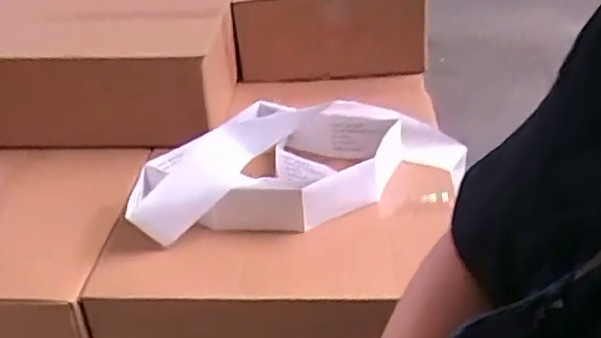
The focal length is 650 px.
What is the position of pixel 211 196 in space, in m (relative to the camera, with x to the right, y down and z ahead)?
(-0.120, 0.036, 0.882)

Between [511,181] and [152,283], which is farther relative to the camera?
[152,283]

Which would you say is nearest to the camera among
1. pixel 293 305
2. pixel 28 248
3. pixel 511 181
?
pixel 511 181

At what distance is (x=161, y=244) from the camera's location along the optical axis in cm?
88.0

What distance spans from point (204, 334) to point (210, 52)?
46.3cm

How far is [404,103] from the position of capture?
4.319 ft

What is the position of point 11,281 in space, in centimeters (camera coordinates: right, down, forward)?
(-52.0, 20.2, 117.8)

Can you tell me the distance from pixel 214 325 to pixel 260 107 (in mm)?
338

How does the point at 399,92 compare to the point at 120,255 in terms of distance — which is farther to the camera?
the point at 399,92

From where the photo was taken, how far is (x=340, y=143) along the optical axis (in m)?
1.030

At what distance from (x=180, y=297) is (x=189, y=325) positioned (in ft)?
0.142

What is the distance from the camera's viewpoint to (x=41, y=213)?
1139mm

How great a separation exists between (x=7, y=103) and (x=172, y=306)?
56.9cm

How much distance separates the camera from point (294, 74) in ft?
4.348

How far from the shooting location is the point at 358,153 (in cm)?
106.2

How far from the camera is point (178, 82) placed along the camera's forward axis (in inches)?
45.16

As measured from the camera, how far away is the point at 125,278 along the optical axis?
828mm

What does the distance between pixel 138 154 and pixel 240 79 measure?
246mm

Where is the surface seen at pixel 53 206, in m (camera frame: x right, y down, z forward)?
(-0.430, 0.065, 1.138)

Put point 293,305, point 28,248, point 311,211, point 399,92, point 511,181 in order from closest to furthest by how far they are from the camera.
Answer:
point 511,181
point 293,305
point 311,211
point 28,248
point 399,92

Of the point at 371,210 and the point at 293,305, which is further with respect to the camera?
the point at 371,210

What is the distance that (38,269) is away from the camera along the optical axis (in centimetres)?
118.3

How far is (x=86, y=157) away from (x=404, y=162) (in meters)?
0.535
